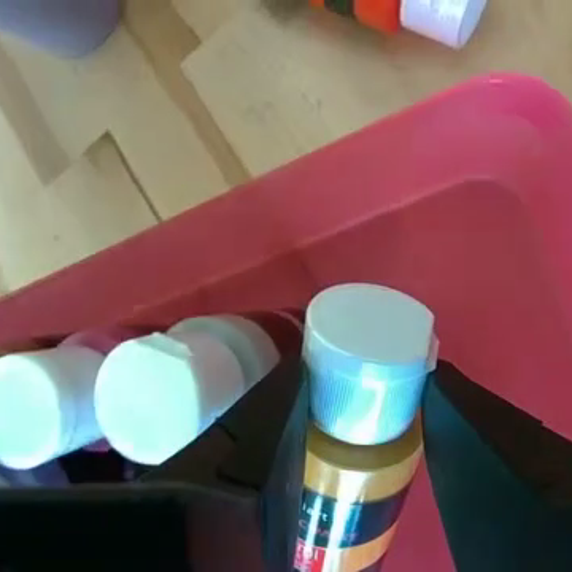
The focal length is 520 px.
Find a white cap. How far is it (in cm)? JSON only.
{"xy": [172, 378], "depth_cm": 10.5}
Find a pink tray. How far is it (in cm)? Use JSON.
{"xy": [447, 207], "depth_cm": 18.6}
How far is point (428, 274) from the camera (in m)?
0.19
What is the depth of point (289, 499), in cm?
8.0
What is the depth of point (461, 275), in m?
0.18
